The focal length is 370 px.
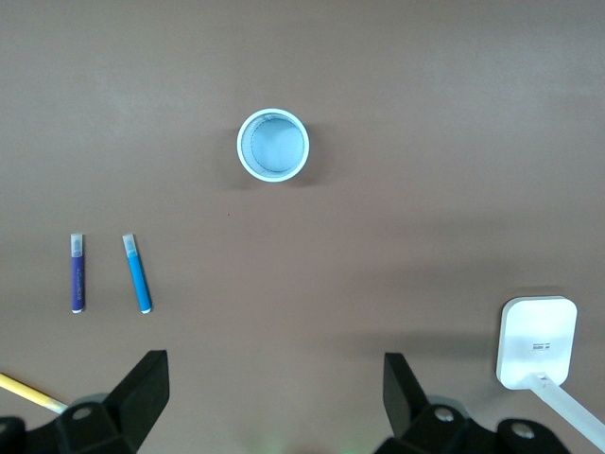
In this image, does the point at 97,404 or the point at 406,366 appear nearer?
the point at 97,404

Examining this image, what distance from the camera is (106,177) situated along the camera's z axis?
1.823 feet

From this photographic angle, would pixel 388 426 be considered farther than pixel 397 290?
Yes

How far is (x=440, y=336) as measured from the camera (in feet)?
2.05

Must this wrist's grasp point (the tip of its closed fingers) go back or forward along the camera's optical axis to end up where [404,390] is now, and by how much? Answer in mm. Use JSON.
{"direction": "back", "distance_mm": 45}

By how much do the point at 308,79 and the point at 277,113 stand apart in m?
0.12

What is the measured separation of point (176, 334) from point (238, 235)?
8.04 inches

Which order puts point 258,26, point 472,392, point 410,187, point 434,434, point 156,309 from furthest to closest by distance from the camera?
point 472,392 > point 156,309 > point 410,187 > point 258,26 > point 434,434

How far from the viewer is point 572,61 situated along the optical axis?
53.2cm

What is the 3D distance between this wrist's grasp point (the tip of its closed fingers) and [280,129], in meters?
0.43

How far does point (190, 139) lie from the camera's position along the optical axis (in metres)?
0.55

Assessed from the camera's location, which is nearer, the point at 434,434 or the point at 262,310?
the point at 434,434

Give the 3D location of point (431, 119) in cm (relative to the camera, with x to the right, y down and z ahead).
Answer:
(19.0, -16.3, 54.6)

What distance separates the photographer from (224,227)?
0.58 m

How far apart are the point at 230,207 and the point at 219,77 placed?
192 millimetres

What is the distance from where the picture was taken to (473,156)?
1.836 ft

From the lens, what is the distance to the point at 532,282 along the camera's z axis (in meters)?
0.61

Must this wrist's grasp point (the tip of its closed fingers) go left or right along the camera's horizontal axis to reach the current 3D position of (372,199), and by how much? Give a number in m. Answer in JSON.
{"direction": "right", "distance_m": 0.117}

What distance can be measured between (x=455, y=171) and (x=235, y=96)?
0.35 m

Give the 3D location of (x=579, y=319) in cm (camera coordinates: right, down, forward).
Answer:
(47.2, 15.6, 62.3)

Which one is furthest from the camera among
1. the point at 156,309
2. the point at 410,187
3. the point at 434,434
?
the point at 156,309

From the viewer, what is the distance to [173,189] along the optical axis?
56.2cm

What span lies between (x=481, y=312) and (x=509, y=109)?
33.0 cm

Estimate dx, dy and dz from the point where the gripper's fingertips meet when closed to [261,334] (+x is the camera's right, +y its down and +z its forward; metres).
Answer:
(-0.063, 0.119, 0.454)

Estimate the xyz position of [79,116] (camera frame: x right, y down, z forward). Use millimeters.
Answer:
(-332, -165, 535)

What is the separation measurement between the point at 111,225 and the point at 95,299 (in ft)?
0.43

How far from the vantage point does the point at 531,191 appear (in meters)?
0.57
